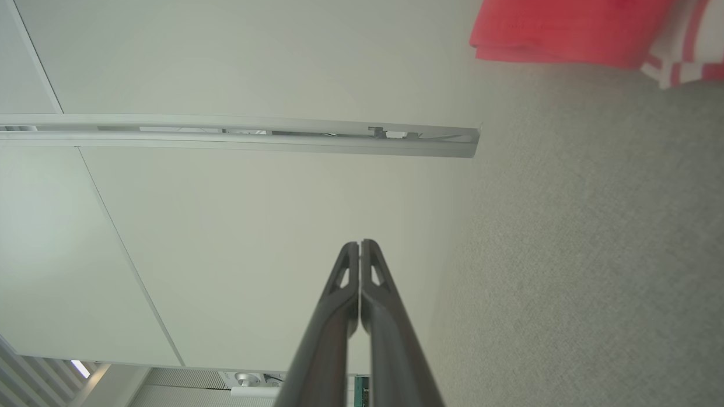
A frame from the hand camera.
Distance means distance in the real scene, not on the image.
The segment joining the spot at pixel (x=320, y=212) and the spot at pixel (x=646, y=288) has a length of sixty-six centimetres.
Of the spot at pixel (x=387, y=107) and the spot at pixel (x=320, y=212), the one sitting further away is the spot at pixel (x=320, y=212).
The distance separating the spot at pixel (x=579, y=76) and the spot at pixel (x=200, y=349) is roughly one hundred twenty-five centimetres.
